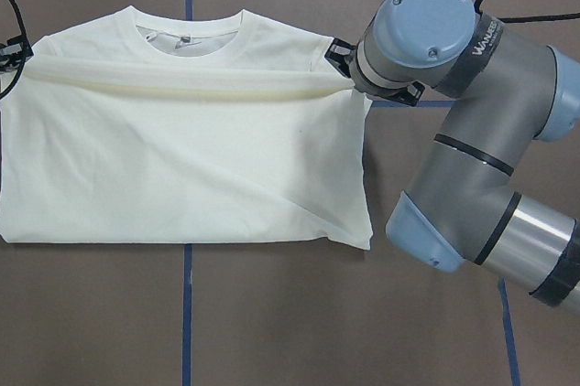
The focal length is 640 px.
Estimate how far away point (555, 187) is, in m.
0.861
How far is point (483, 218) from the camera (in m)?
0.557
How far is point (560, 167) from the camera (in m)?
0.870
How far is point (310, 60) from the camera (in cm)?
92.2
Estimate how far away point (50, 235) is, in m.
0.818
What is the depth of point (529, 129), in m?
0.556
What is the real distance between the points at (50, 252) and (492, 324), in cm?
56.1
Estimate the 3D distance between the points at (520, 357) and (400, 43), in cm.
46.7
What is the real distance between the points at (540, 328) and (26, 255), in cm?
65.1
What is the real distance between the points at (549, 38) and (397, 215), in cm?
52.9
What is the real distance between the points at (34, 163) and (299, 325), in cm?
39.9
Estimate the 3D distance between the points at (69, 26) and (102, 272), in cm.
36.9
